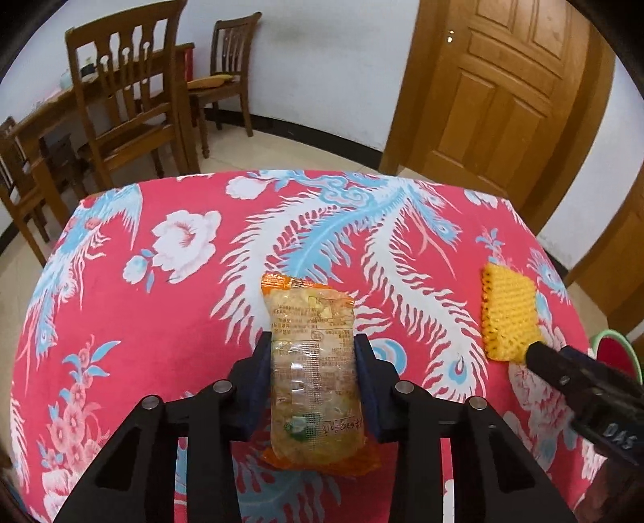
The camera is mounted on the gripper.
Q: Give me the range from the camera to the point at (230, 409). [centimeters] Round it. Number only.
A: 7
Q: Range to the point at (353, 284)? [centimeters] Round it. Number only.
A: 16
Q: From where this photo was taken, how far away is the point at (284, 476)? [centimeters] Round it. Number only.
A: 9
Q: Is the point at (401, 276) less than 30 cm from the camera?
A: Yes
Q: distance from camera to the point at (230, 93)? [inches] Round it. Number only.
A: 44
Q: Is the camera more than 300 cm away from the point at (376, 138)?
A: No
